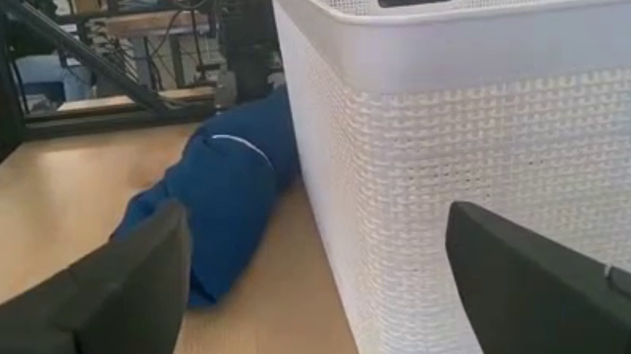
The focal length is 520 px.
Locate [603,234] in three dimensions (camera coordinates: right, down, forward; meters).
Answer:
(0.115, 0.023, 0.217)

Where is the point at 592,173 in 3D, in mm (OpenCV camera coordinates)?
(105, -2, 203)

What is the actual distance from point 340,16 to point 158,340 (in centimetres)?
12.5

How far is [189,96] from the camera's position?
0.804 meters

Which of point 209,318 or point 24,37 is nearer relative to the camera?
point 209,318

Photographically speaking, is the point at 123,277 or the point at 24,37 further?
the point at 24,37

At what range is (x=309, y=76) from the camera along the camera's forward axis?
289mm

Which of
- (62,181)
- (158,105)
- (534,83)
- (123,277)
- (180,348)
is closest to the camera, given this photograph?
(123,277)

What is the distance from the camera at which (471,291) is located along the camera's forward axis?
0.328 feet

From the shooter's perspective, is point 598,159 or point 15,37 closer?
point 598,159

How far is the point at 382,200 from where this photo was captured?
197 millimetres

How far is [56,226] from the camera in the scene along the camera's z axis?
1.612ft

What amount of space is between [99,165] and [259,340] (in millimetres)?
382

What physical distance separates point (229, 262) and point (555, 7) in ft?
0.899

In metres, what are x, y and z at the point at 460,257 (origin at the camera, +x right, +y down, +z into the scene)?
(0.028, 0.016, 0.105)

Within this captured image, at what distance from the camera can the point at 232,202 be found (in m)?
0.405

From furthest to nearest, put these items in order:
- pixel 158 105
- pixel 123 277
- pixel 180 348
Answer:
pixel 158 105, pixel 180 348, pixel 123 277

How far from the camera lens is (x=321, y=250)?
43.3 cm

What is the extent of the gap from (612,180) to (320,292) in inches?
8.93

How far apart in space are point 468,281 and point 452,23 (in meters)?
0.096

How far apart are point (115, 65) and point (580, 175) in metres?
0.680

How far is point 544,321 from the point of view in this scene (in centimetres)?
7.9

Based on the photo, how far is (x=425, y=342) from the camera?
0.759 feet
